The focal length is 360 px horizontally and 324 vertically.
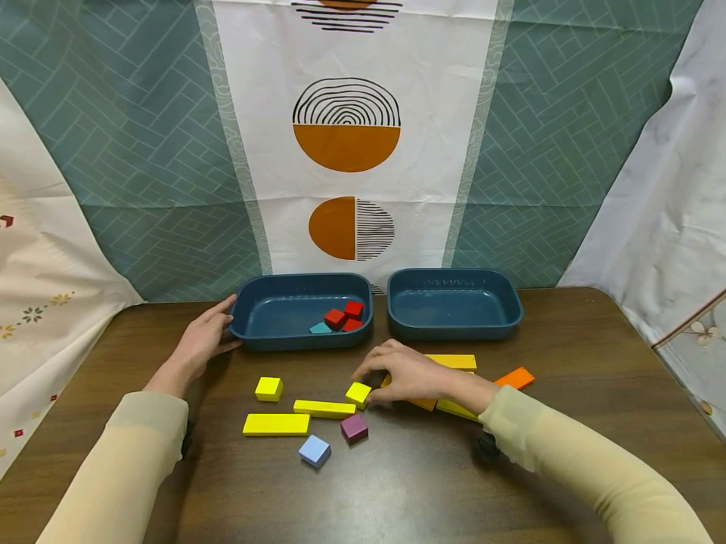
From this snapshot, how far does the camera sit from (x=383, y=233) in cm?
65.3

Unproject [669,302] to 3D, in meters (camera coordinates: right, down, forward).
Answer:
(0.541, 0.060, 0.580)

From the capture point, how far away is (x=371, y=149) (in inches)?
21.37

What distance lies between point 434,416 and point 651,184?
58.2 cm

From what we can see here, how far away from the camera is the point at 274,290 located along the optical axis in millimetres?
725

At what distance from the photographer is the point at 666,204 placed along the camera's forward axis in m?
0.575

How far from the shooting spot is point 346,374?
601 millimetres

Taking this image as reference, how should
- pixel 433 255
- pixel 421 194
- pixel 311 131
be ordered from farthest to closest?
pixel 433 255, pixel 421 194, pixel 311 131

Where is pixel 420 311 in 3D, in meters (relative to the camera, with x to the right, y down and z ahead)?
(0.113, 0.086, 0.687)

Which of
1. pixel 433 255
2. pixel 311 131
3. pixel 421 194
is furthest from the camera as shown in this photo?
pixel 433 255

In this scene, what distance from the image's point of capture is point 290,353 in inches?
24.96

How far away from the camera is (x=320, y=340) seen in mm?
631

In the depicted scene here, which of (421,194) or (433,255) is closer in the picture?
(421,194)

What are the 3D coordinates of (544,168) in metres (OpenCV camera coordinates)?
(0.295, -0.187, 0.554)

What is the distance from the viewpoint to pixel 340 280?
73.5 cm

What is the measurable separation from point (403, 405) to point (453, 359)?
0.115 m

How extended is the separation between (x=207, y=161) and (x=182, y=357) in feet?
1.001

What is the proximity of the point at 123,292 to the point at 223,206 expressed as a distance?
280mm

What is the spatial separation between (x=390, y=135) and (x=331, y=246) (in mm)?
245

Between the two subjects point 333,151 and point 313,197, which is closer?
point 333,151

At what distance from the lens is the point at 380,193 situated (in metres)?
0.596

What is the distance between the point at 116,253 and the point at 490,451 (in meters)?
0.658

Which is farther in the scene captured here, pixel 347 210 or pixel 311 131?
pixel 347 210
